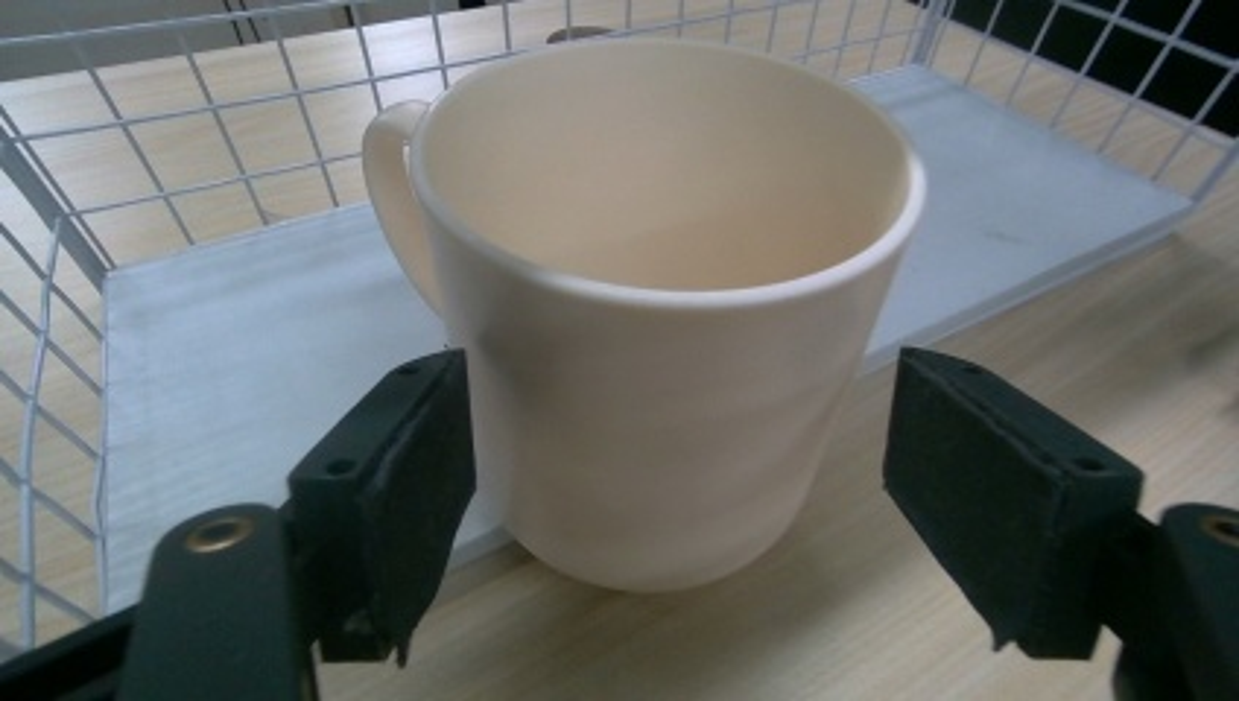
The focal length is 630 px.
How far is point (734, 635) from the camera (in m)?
0.154
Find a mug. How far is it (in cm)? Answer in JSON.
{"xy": [644, 313], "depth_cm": 6.9}
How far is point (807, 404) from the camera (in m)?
0.088
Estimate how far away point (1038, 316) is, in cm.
23.7
